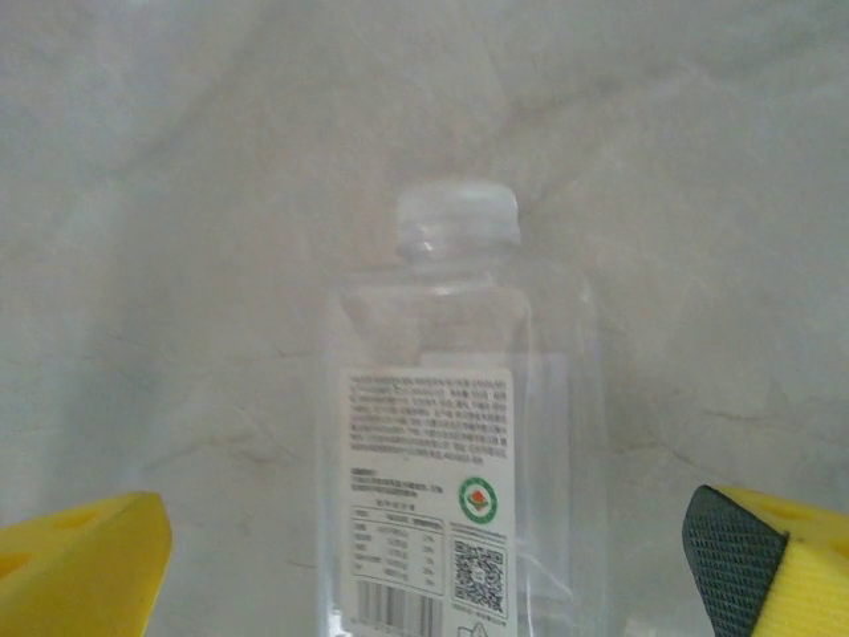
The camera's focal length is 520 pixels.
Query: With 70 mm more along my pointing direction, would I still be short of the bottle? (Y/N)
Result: N.
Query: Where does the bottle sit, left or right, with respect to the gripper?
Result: Hmm, right.
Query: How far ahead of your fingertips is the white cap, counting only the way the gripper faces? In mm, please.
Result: About 138 mm along the axis.
